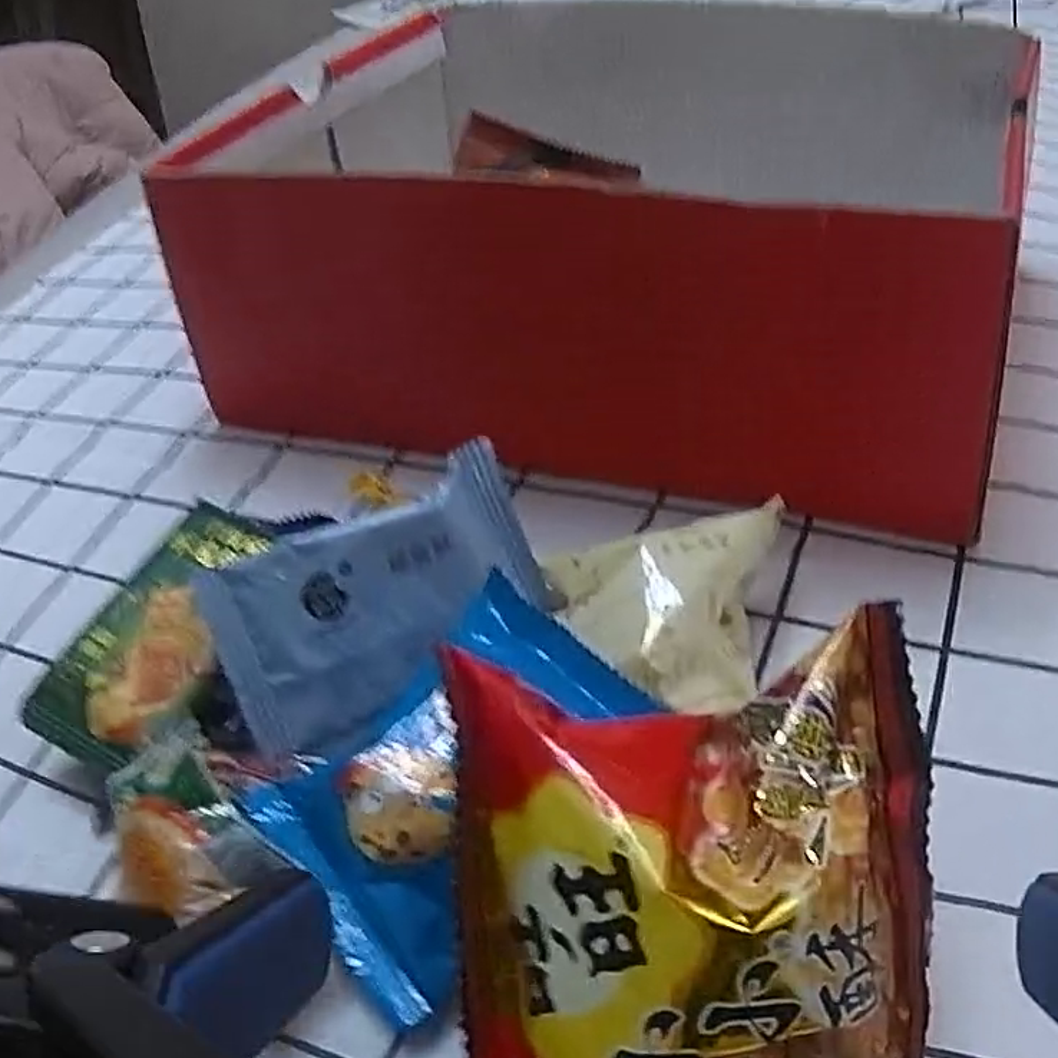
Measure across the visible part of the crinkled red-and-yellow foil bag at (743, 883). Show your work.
Real span ~ 8.3 cm
Edge pixels: (461, 905), (926, 869)
Apparent span = sqrt((926 - 461)**2 + (905 - 869)**2) = 466 px
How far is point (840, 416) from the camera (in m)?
0.291
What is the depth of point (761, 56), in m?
0.416
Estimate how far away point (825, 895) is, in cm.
16.9
